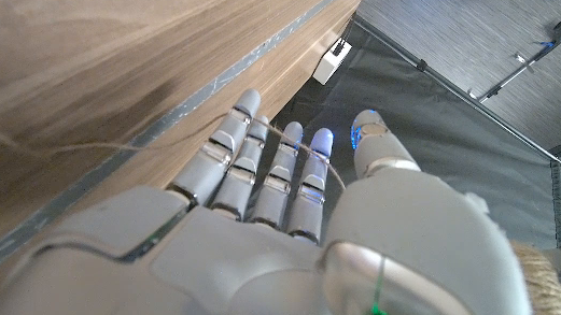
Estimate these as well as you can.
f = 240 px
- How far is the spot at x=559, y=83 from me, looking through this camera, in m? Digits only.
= 1.520
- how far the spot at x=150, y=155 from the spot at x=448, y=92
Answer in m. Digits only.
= 0.983
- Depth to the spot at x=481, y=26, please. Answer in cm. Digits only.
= 155.9
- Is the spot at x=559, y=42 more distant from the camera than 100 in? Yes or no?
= no
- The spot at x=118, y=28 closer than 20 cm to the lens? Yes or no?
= yes
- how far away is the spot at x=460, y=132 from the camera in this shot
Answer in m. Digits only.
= 0.781
